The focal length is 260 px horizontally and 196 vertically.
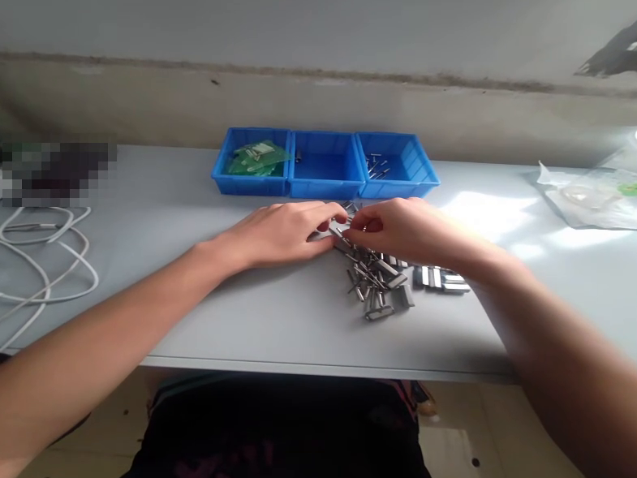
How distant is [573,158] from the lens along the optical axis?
1.706 ft

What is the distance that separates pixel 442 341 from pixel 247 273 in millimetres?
214

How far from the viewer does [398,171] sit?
0.409 meters

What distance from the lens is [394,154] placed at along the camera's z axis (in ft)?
1.413

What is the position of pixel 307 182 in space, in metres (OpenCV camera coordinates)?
(-0.014, -0.095, 0.314)

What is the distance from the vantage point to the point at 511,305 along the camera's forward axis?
8.57 inches

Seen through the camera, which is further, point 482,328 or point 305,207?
point 482,328

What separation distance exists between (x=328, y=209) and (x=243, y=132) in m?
0.240

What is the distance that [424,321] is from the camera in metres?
0.285

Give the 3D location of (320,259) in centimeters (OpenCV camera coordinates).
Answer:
(0.1, 3.1, 30.2)

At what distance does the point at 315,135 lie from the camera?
1.262 ft

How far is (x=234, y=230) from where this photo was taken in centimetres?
25.5

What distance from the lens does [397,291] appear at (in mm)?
292

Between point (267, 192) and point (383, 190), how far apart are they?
158 mm

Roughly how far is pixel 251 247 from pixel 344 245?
0.124 metres

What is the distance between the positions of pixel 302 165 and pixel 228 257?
0.256 m

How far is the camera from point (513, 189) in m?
0.544

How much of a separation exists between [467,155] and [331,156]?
284mm

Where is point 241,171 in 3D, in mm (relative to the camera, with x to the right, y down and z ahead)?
(-103, -119, 322)
